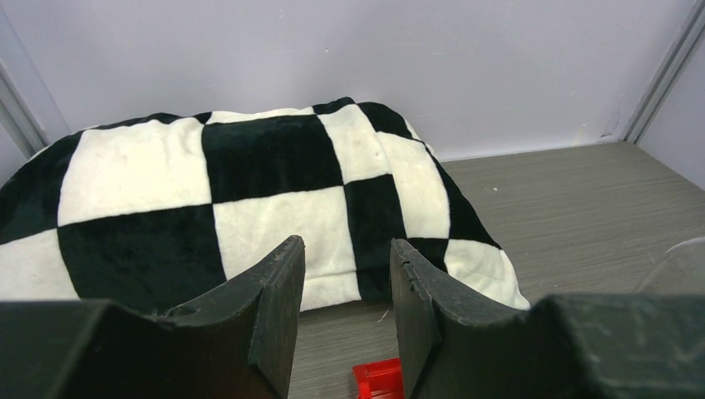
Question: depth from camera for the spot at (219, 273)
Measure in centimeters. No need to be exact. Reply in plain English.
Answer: The distance between the lens and the spot at (219, 273) is 39 centimeters.

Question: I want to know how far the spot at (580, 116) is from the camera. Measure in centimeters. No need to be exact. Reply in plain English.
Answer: In camera coordinates, the spot at (580, 116) has a depth of 78 centimeters.

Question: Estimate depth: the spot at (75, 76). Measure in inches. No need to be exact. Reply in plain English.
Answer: In camera coordinates, the spot at (75, 76) has a depth of 21 inches.

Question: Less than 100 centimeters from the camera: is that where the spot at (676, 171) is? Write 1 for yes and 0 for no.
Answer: 1

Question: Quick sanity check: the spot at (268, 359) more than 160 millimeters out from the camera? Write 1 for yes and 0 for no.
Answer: 0

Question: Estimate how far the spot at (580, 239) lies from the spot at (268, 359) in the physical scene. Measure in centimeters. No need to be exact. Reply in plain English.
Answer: The spot at (268, 359) and the spot at (580, 239) sit about 63 centimeters from each other.

